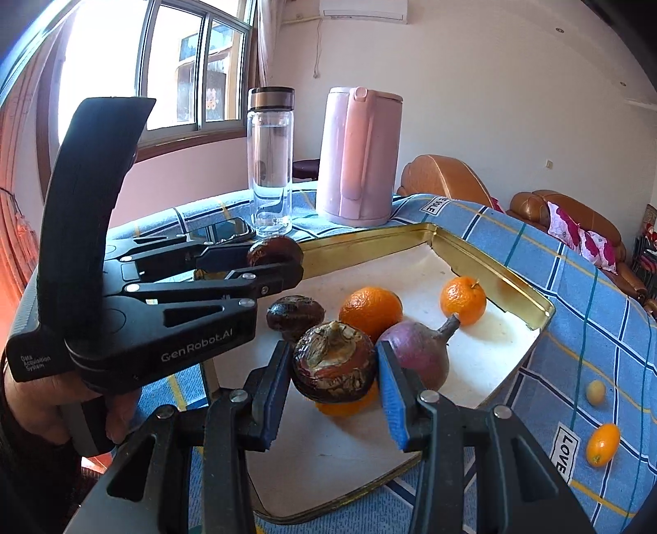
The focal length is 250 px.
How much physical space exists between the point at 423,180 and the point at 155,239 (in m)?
1.541

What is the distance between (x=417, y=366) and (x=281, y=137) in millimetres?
312

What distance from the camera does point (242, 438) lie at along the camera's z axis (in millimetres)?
62

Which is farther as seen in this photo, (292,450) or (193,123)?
(193,123)

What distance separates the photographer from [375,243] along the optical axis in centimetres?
28.0

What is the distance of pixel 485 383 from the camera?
16.1cm

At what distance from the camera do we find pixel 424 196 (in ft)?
1.454

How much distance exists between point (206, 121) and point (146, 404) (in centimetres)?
180.7

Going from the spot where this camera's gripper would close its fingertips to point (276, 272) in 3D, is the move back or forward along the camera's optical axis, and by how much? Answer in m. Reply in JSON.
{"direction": "forward", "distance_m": 0.021}

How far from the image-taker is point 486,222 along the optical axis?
0.345m

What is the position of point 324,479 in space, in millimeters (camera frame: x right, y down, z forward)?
(-4, 108, 107)

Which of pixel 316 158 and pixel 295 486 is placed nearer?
pixel 295 486

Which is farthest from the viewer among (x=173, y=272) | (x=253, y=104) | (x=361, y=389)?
(x=253, y=104)

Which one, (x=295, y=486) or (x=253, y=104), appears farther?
(x=253, y=104)

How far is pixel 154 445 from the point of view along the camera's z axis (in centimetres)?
4.6

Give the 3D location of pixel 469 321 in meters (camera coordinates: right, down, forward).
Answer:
(0.126, 0.035, 0.204)

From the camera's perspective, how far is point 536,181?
1.833 meters

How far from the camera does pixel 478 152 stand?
189.2cm

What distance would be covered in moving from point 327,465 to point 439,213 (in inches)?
15.45

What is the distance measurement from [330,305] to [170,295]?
152 millimetres

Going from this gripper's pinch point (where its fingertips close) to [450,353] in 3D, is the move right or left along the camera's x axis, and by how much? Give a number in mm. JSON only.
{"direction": "right", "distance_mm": 99}

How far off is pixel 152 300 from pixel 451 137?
8.436 ft

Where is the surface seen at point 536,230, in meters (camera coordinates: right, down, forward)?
(0.339, -0.087, 0.306)

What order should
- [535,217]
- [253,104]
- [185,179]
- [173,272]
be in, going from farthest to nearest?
1. [535,217]
2. [185,179]
3. [253,104]
4. [173,272]

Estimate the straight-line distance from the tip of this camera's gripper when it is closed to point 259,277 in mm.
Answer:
58

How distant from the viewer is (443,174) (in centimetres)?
113.5

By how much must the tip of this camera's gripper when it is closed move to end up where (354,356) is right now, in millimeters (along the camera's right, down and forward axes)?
(9, -5, -26)
